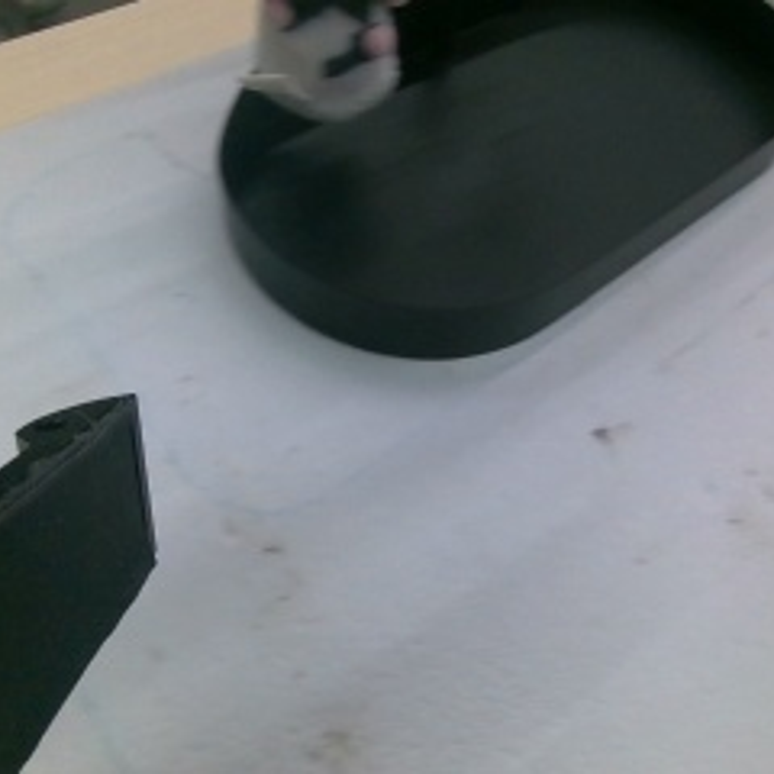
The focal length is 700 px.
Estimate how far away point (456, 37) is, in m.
0.336
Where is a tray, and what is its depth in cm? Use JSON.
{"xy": [443, 217], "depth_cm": 28.2}
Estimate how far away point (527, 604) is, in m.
0.207
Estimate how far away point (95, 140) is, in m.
0.286
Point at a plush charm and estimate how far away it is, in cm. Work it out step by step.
Pixel: (324, 72)
Endpoints: (256, 61), (398, 61)
Size in pixels = 398 − 256 = 142 px
Real size ≈ 4.9 cm
Depth = focal length × real size ÷ size in pixels = 700 × 4.9 ÷ 142 = 24.2 cm
